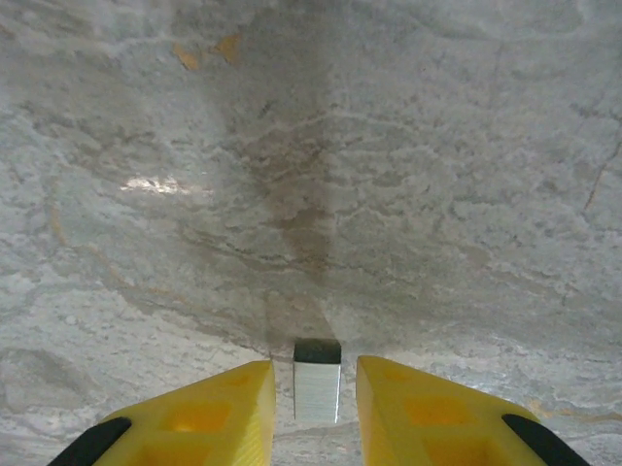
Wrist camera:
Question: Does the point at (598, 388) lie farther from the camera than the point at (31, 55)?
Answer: yes

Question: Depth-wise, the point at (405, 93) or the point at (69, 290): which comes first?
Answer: point at (405, 93)

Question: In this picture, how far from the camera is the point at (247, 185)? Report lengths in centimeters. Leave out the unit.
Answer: 7.7

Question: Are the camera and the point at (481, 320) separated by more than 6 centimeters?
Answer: yes

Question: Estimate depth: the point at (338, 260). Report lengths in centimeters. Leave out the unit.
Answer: 8.6

